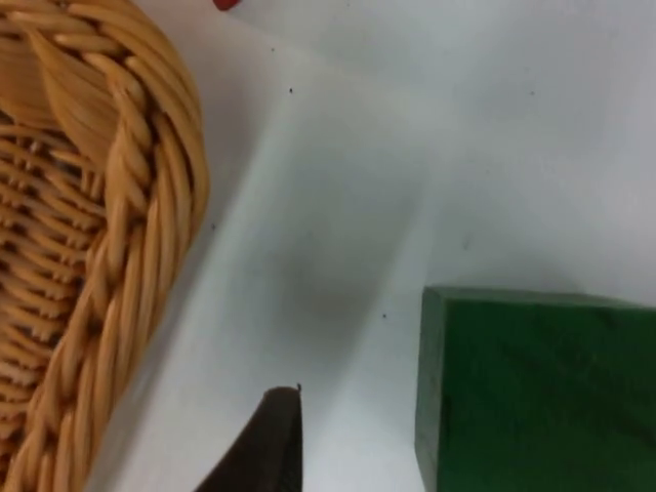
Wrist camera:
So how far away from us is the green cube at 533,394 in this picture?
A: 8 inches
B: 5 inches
B
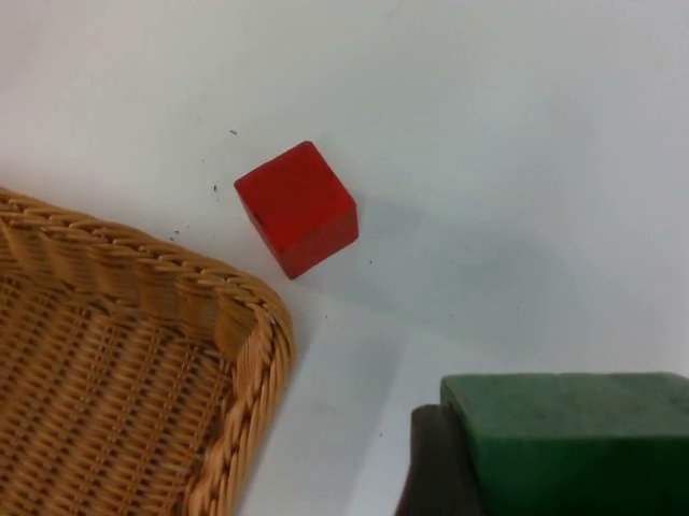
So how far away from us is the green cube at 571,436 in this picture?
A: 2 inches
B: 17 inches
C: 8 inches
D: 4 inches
D
